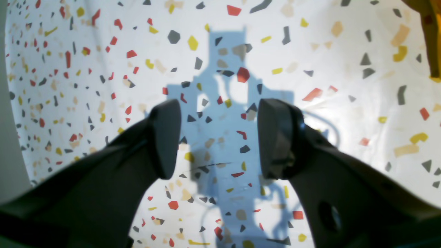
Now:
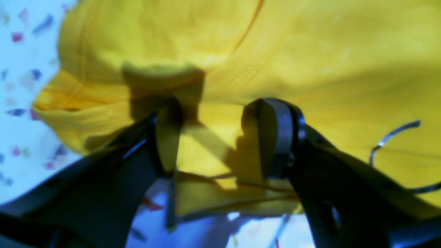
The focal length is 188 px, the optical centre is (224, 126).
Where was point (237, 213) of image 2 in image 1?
hidden
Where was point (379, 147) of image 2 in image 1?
out of view
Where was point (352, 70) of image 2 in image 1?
out of view
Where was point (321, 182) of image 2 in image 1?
on the gripper
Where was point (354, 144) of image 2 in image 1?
out of view
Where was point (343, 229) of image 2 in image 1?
on the gripper
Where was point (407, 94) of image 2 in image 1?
out of view
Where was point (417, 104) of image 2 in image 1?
out of view
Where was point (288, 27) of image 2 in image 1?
out of view
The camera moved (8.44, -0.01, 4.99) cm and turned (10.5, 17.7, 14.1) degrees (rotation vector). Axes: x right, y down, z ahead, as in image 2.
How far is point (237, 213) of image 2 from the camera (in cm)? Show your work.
Same point in image 1: hidden, so can't triangulate
Estimated depth: about 11.3 cm
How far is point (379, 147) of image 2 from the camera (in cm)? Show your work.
Same point in image 1: out of view, so can't triangulate
Estimated depth: about 10.9 cm
